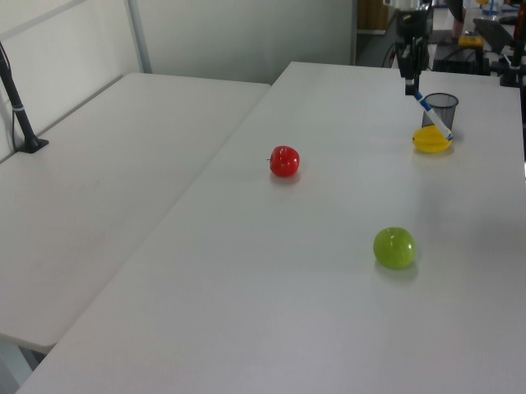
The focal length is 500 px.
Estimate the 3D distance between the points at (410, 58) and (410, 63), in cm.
1.1
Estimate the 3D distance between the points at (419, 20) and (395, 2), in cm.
6.1
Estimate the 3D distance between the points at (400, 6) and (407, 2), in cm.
1.6
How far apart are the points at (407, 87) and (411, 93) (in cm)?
1.7
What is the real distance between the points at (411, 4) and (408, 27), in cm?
4.6
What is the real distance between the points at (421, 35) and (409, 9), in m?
0.057
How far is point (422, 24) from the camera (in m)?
1.010
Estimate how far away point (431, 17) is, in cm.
101.4
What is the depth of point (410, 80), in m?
1.077
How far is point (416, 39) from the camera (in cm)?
103.4
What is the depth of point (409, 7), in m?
0.995
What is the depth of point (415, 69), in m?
1.062
